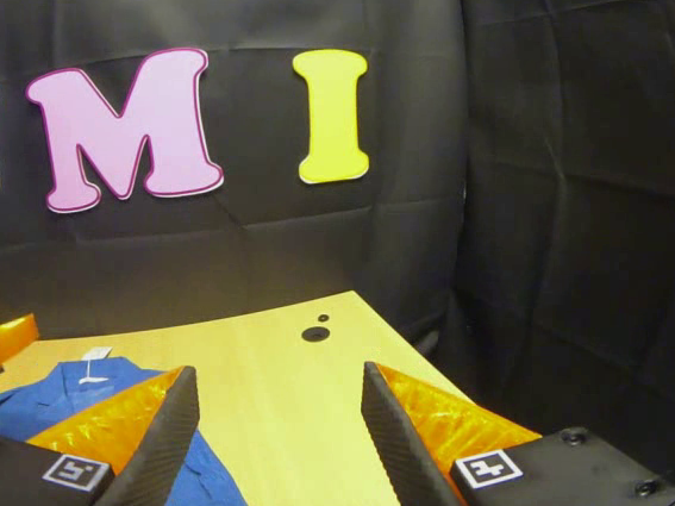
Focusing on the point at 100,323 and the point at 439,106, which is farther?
the point at 439,106

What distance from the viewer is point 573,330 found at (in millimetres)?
721

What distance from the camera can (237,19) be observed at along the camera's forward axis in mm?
596

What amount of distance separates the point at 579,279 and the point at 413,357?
40.6 centimetres

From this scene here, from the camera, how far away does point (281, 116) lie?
0.711 meters

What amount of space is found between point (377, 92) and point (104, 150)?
1.952 ft

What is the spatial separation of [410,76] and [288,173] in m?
0.386

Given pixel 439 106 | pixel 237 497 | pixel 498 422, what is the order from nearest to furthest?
pixel 498 422, pixel 237 497, pixel 439 106

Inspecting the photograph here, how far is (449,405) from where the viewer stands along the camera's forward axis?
114mm

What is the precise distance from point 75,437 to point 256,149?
2.331ft

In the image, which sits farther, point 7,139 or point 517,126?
point 517,126

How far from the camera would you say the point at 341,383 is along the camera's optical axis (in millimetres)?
600

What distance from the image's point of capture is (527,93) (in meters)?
0.693

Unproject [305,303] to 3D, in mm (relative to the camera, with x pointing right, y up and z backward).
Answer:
(-74, -137, -906)

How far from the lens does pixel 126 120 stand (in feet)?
1.948

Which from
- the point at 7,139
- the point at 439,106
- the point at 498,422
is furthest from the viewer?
the point at 439,106

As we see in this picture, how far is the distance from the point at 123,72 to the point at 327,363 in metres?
0.725

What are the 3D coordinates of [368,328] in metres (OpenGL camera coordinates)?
(0.067, -0.176, -0.775)

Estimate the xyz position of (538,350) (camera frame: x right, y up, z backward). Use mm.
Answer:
(502, -280, -817)

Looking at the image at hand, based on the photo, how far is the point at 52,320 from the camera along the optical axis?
2.230 ft

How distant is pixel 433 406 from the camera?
0.115 meters

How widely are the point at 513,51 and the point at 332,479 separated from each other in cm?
94.8

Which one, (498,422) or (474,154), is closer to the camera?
(498,422)
